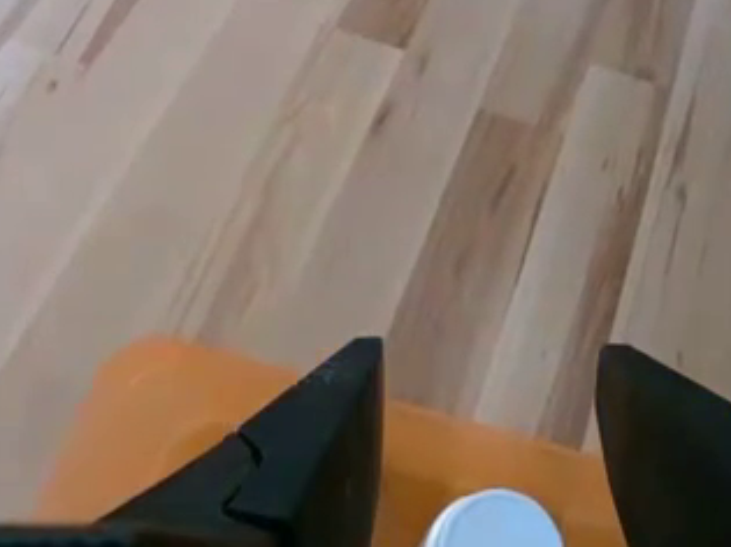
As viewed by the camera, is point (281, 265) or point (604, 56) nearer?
point (281, 265)

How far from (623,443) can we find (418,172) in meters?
0.26

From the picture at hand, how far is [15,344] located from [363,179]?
0.16 m

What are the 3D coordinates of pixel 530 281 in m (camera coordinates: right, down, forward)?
(0.072, 0.003, 0.323)

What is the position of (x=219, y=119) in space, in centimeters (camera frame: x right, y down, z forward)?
(-6.7, -7.2, 35.6)

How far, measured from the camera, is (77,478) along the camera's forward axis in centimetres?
23.3

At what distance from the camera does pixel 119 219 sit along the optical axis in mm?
334

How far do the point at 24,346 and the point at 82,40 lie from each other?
15.7 centimetres

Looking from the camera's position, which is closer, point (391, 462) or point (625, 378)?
point (625, 378)

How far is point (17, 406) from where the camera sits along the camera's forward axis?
29.9 centimetres

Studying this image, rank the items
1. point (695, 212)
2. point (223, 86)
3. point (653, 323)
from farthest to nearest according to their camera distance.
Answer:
point (223, 86)
point (695, 212)
point (653, 323)

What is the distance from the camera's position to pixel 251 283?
0.32 meters

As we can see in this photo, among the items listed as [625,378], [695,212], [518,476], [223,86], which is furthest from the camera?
[223,86]

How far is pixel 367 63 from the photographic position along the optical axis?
37.2 cm

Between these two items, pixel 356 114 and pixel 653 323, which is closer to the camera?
pixel 653 323

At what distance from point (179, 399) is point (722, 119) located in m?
0.29

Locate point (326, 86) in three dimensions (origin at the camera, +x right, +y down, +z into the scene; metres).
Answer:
(-0.018, -0.091, 0.365)

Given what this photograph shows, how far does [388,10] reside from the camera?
388 millimetres

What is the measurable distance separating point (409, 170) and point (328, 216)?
1.74 inches

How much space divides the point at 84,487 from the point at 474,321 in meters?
0.16

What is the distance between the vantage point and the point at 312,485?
71mm

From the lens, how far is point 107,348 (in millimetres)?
309

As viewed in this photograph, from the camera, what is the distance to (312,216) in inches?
13.19
